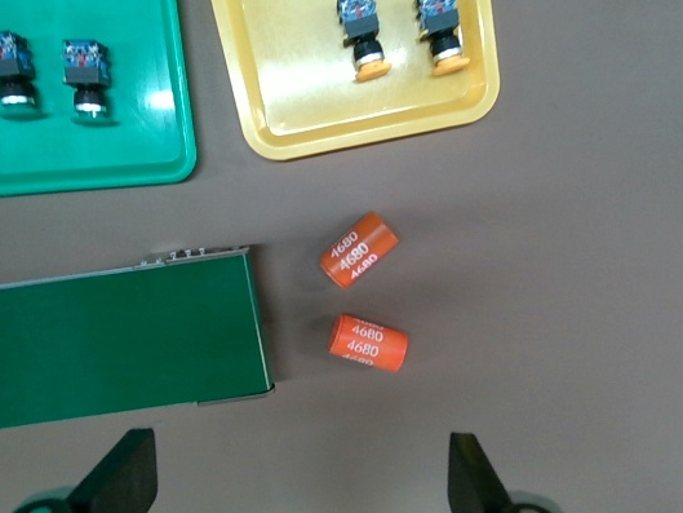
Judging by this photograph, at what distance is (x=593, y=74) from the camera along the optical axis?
534mm

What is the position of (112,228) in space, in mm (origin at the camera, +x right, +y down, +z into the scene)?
(-253, -31, 551)

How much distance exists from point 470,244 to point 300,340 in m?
0.227

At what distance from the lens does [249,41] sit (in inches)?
20.15

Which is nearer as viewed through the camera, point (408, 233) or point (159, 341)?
point (159, 341)

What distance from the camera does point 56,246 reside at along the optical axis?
55.4 cm

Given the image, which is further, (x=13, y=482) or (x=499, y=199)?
(x=13, y=482)

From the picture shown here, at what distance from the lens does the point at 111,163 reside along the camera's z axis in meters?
0.535

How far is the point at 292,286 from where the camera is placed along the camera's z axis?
1.890 feet

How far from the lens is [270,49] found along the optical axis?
515 millimetres

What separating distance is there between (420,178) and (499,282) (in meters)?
0.154

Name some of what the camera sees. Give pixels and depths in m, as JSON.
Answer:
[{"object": "green tray", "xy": [66, 158], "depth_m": 0.532}, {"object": "yellow tray", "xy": [313, 106], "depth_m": 0.530}]

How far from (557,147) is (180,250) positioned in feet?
1.422

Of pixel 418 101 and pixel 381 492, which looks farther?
pixel 381 492

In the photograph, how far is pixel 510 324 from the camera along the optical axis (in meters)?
0.596

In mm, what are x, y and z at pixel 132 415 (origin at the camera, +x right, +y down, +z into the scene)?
(-256, 194, 604)

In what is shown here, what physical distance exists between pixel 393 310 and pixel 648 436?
37.8 centimetres

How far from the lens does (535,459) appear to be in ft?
2.094
